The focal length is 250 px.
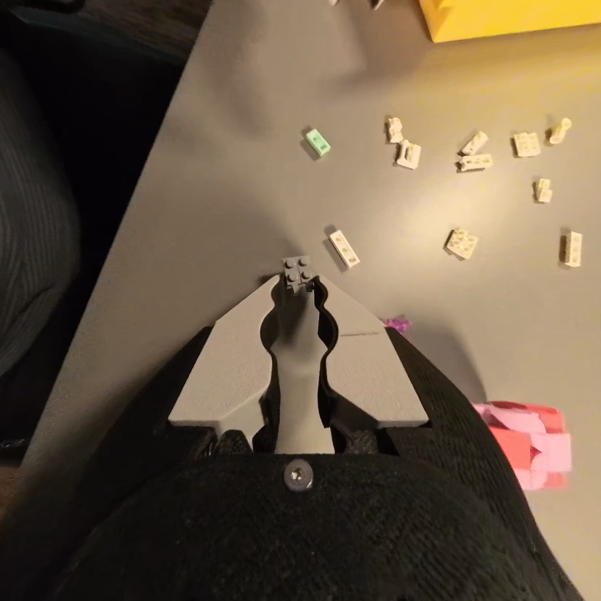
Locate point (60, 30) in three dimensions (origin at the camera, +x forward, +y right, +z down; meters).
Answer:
(0.230, -0.218, -0.246)

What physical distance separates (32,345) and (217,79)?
25.6 cm

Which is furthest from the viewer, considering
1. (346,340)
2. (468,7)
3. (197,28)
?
(197,28)

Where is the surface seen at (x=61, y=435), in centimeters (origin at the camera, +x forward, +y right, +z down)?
(13.3, -12.6, 7.1)

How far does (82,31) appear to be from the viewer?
236mm

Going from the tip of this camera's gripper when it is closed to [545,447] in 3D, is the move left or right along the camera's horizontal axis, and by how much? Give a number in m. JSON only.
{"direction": "right", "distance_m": 0.111}

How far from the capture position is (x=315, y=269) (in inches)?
6.35

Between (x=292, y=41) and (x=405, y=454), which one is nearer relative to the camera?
(x=405, y=454)

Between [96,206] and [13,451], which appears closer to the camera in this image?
[96,206]

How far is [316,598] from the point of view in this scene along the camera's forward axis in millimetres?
37

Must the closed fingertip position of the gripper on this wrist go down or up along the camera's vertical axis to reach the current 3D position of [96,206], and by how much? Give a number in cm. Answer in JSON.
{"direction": "up", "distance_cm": 7.3}

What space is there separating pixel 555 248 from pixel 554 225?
0.02 m

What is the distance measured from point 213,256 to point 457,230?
0.16 meters

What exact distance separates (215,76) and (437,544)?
242 mm

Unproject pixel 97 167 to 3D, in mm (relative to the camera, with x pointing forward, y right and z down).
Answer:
(230, -185, -122)

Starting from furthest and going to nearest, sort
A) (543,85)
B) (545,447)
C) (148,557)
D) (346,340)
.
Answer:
(543,85)
(545,447)
(346,340)
(148,557)

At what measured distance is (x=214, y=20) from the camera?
0.17 metres

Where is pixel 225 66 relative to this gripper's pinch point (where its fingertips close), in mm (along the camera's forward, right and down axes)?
(17, -51, -145)

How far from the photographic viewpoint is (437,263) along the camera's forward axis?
0.564ft

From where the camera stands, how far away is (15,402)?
0.737 ft

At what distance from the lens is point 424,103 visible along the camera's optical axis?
0.19 m

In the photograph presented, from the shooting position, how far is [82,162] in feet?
0.74

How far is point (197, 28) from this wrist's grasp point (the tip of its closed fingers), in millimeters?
1291

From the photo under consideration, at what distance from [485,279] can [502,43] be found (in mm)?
195

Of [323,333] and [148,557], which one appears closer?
[148,557]

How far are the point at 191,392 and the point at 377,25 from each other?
0.28m

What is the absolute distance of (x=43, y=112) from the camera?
215mm
